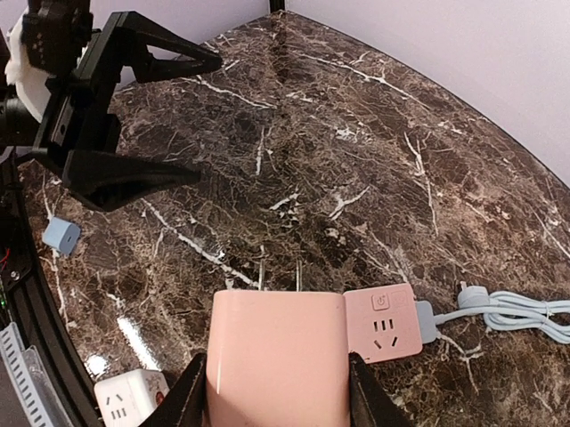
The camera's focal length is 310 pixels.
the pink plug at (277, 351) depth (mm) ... 79
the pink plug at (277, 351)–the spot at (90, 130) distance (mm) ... 179
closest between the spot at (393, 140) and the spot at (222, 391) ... spot at (222, 391)
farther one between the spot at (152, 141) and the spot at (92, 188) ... spot at (152, 141)
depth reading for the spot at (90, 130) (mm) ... 170
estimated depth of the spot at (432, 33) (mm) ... 441
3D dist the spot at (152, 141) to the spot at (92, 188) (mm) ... 319
